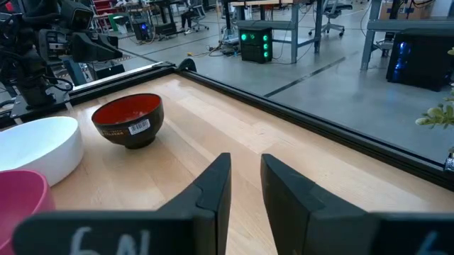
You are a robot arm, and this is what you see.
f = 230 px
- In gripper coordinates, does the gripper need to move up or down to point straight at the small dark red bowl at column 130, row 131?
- down
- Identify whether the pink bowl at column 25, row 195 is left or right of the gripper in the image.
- left
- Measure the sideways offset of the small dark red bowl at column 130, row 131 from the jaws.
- 16 cm left
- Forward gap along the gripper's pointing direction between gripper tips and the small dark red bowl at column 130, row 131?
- 23 cm
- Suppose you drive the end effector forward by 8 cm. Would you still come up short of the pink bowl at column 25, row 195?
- yes
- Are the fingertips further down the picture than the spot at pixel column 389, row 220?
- no
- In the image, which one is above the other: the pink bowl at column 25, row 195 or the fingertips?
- the fingertips
